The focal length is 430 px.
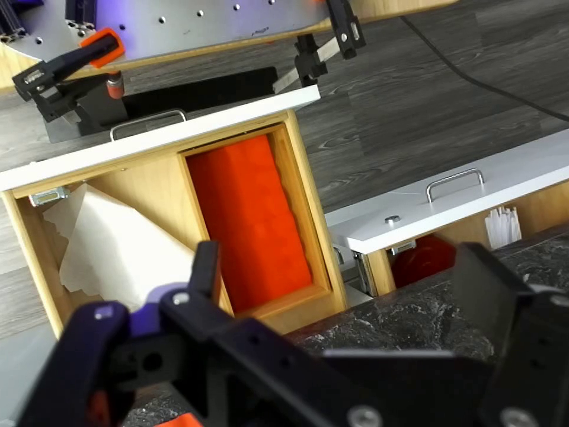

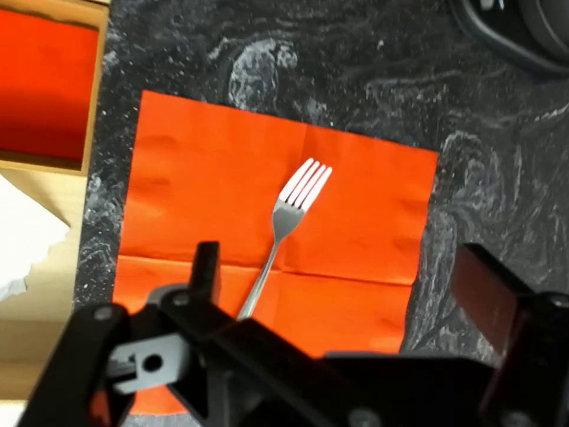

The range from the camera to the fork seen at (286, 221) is 35 cm.
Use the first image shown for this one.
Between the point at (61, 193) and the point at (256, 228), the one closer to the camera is the point at (61, 193).
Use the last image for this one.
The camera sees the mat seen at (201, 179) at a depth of 33 cm.
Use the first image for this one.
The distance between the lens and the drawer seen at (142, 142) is 54 cm.
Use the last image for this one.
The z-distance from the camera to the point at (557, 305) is 12 cm.
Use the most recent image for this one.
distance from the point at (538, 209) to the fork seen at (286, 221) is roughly 26 cm
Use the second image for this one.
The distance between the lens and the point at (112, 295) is 31 cm.
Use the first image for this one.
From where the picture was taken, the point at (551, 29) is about 170 cm away.
